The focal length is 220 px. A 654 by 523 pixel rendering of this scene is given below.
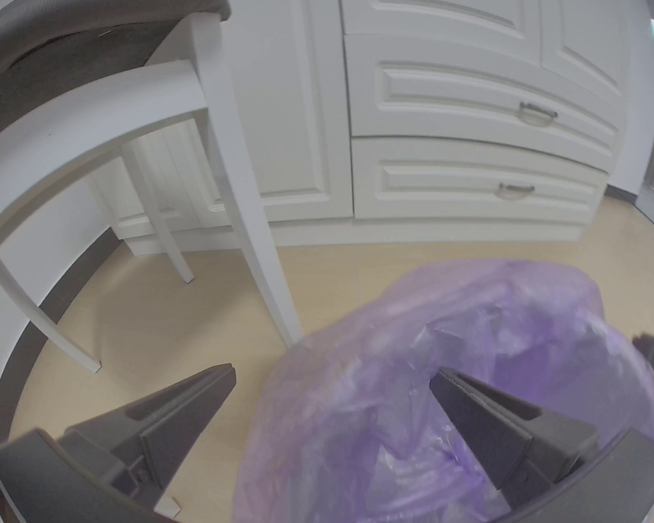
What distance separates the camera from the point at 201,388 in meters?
0.067

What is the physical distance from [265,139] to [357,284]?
350 mm

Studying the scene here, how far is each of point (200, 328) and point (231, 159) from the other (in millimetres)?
381

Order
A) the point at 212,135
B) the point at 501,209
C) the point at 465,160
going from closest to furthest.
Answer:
1. the point at 212,135
2. the point at 465,160
3. the point at 501,209

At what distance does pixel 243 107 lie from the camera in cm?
33.9

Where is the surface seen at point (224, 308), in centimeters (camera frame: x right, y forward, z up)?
(-22.2, 43.3, -10.0)

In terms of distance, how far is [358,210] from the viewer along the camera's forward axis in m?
0.477

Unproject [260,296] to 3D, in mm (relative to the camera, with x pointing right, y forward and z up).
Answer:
(-145, 451, -75)

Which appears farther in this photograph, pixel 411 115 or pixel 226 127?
pixel 411 115

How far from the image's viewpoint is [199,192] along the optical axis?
0.461 meters

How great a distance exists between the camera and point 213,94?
11.4 cm

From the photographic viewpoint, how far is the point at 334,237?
1.775ft

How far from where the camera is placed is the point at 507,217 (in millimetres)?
445

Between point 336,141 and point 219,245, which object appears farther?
point 219,245

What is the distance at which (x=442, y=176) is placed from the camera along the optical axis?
1.327 feet

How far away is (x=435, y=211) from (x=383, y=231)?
13.3 centimetres

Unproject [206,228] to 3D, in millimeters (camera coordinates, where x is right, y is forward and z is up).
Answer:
(-331, 546, 92)

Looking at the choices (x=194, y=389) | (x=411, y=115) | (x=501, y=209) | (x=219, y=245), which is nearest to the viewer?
(x=194, y=389)

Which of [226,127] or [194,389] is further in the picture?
[226,127]

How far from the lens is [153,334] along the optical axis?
38.6 cm

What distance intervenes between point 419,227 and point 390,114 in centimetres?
27.4

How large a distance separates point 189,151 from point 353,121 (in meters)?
0.351

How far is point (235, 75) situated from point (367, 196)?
35.6 cm
